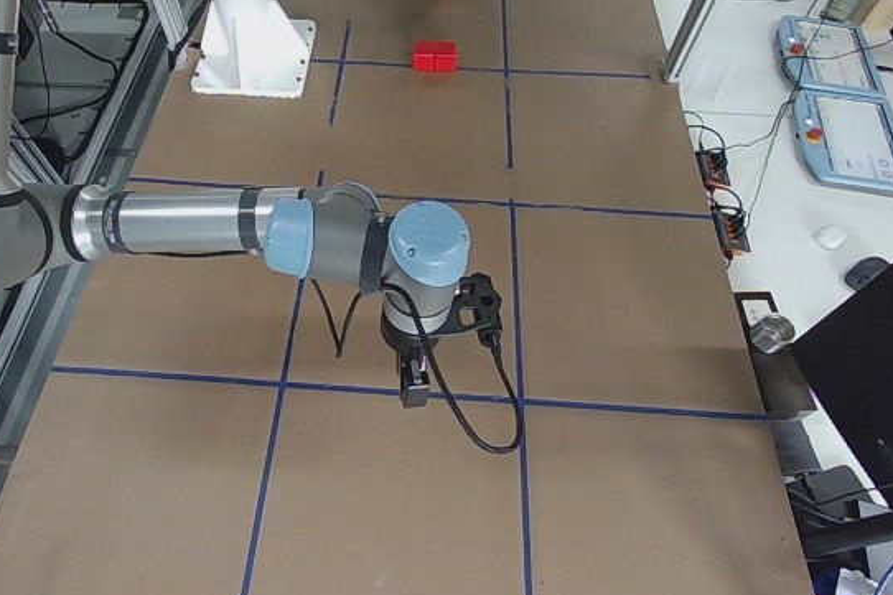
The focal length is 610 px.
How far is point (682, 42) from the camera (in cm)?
136.0
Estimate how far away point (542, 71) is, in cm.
146.3
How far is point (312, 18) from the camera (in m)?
1.559
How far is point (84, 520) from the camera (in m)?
0.908
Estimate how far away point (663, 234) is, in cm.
119.6
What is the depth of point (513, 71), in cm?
146.7
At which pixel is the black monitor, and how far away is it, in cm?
(865, 361), 85.7 cm
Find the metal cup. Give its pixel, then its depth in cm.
(770, 335), 108.5 cm
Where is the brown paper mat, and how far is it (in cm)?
(257, 449), 96.5 cm
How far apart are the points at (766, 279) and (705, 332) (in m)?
0.290
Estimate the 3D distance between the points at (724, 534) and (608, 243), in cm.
51.4
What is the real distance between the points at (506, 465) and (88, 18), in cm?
269.0
